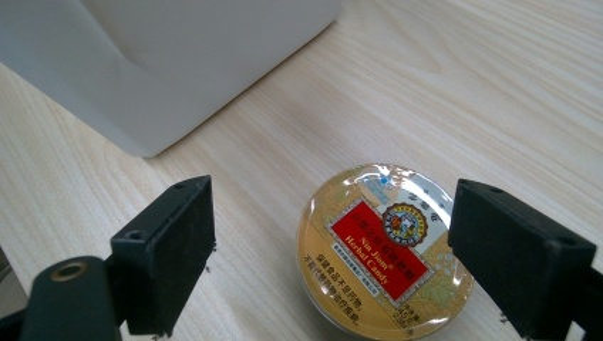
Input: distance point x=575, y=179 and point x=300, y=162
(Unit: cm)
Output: 14.0 cm.
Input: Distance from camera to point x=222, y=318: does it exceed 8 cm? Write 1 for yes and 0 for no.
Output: 1
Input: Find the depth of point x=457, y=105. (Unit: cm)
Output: 17.6 cm.
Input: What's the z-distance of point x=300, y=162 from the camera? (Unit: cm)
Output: 16.6 cm.
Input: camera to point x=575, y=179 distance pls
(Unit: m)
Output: 0.156 m.
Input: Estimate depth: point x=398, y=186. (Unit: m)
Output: 0.126 m.
